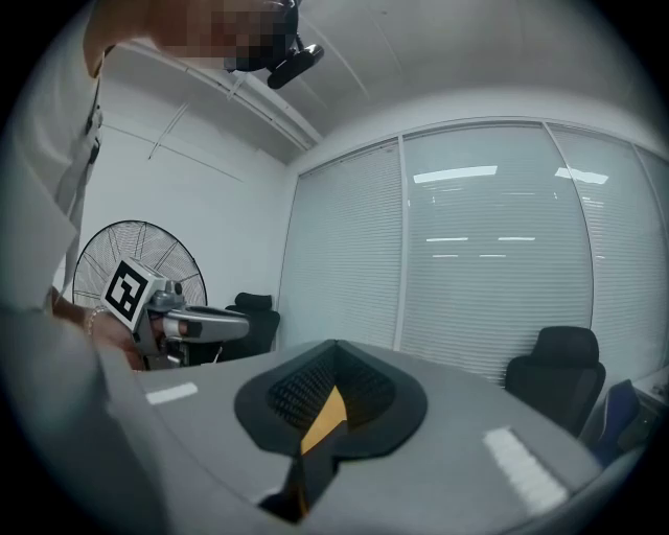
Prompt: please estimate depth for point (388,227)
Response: 95 cm

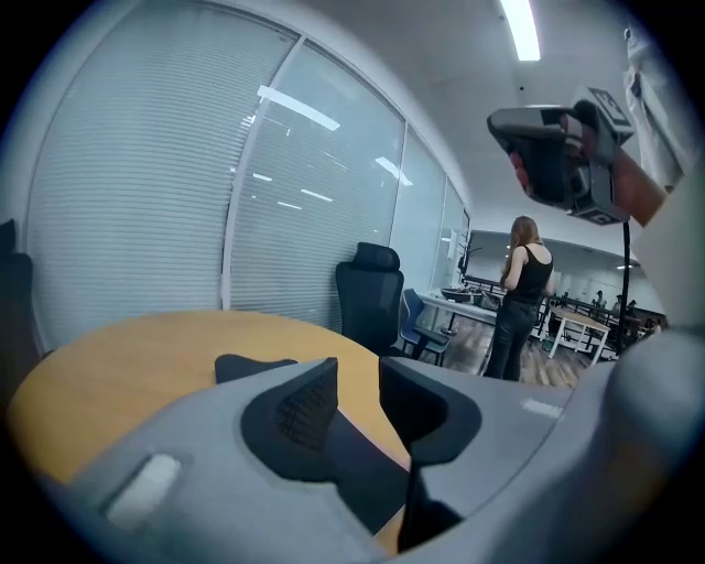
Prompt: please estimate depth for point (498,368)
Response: 100 cm

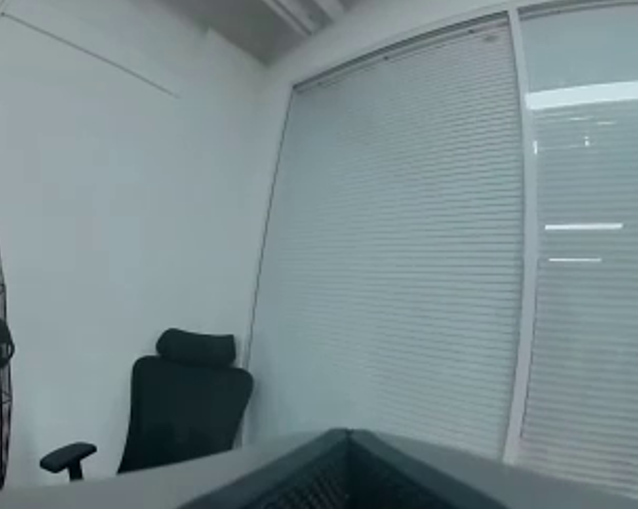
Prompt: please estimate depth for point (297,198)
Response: 141 cm

